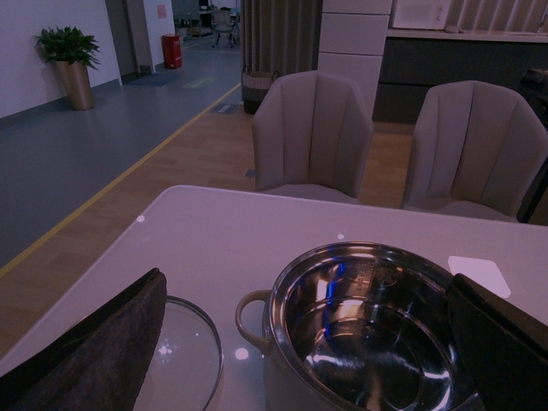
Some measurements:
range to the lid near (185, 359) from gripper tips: 42.5cm.
